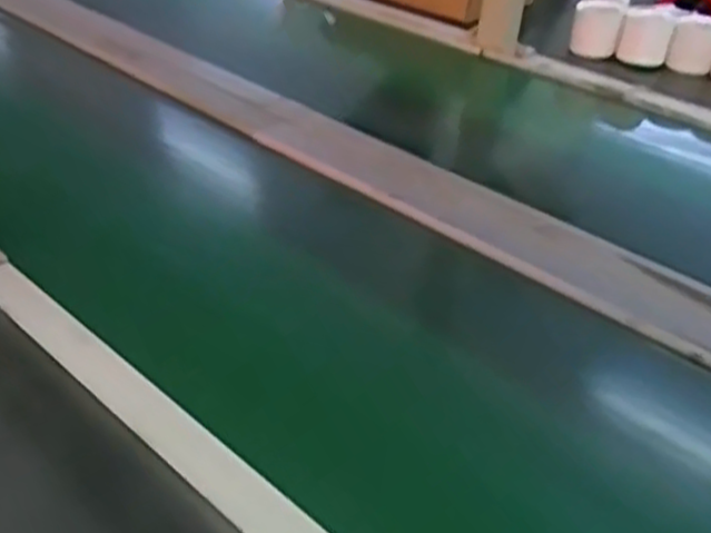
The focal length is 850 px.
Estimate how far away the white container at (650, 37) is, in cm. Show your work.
Edges: (654, 5), (638, 67)
Actual span ≈ 8.1 cm
Span in the image = sqrt((654 - 638)^2 + (67 - 5)^2) = 64 px
Depth = focal length * actual span / span in the image = 850 * 8.1 / 64 = 107.6 cm
